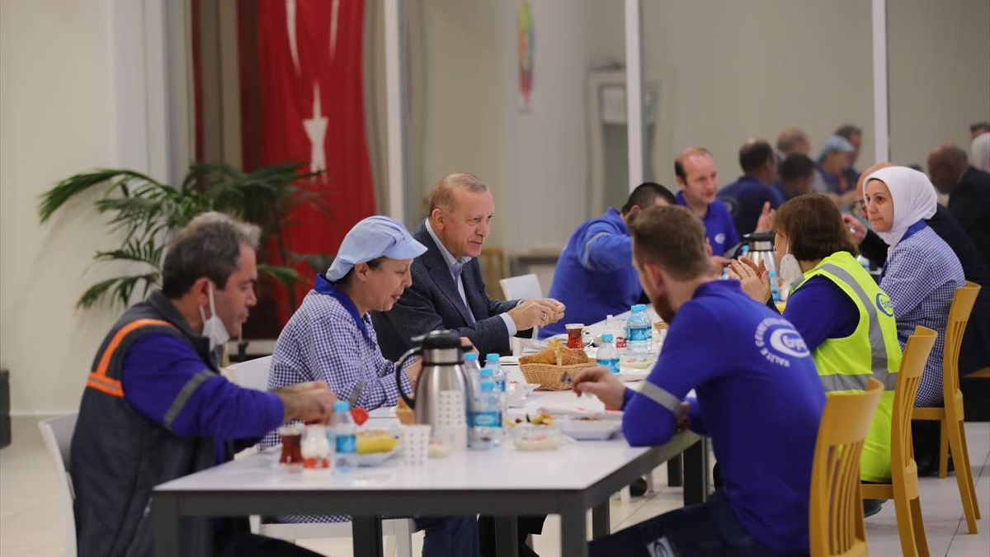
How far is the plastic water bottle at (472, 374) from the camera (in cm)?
586.6
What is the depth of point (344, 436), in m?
5.177
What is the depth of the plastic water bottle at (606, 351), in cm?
759.2
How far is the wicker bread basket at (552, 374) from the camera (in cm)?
708.3
